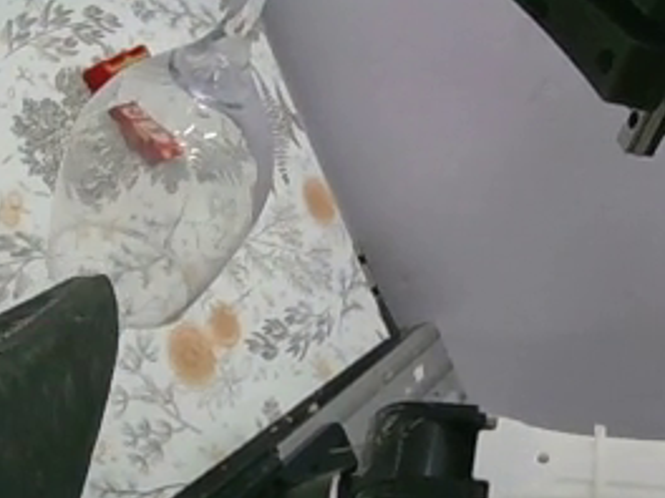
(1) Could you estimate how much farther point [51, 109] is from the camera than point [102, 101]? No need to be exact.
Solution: roughly 223mm
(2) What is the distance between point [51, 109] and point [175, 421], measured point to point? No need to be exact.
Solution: roughly 193mm
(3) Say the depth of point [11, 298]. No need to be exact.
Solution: roughly 514mm
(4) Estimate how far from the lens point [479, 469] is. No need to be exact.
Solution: roughly 525mm
